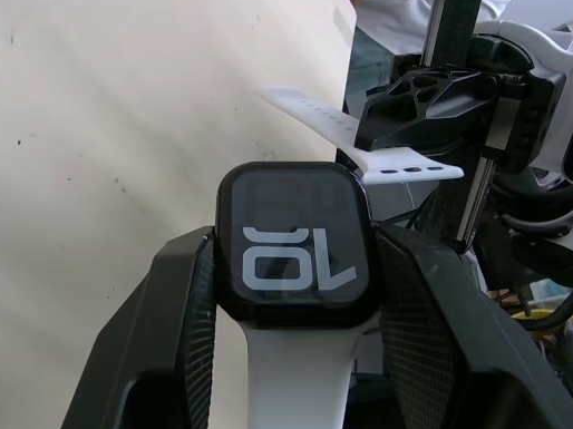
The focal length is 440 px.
[request] am i right that the watch at pixel (292, 242) is further from camera than the spot at pixel (262, 64)
[reply] Nope
[request] Along the viewing direction, how far away is the spot at pixel (136, 178) (m)? Tell me briefly.
[reply] The camera is 0.181 m from the spot at pixel (136, 178).
